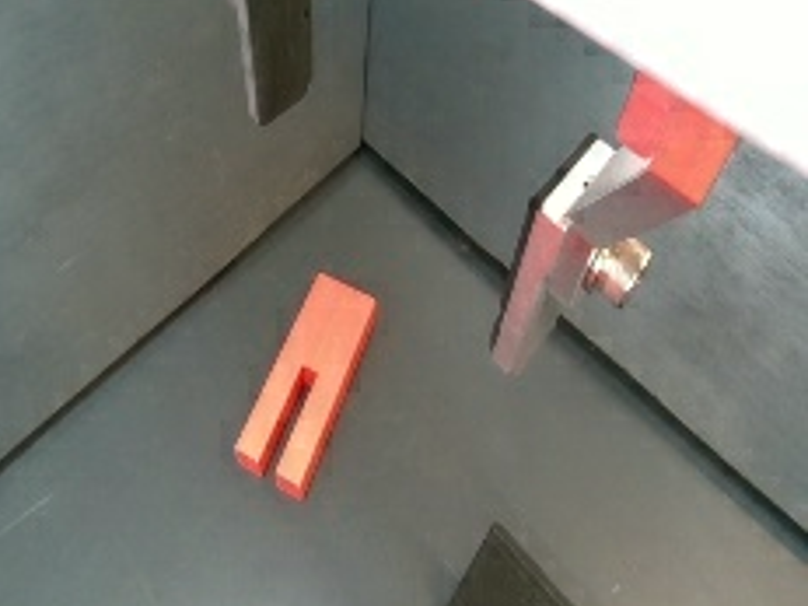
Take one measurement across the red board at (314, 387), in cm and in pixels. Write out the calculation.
Physical span ≈ 4.1 cm
Edges: (274, 369), (341, 400)
Span in the image = √((341 − 274)² + (400 − 369)²) = 74 px
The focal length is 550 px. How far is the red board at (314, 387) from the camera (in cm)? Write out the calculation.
Distance = focal length × physical span / span in the image = 550 × 4.1 / 74 = 30.5 cm
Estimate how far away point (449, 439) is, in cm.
30.9
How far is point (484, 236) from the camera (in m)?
0.359
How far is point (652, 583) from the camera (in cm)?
27.3
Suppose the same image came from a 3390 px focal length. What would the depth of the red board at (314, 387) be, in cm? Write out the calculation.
Distance = focal length × physical span / span in the image = 3390 × 4.1 / 74 = 187.8 cm
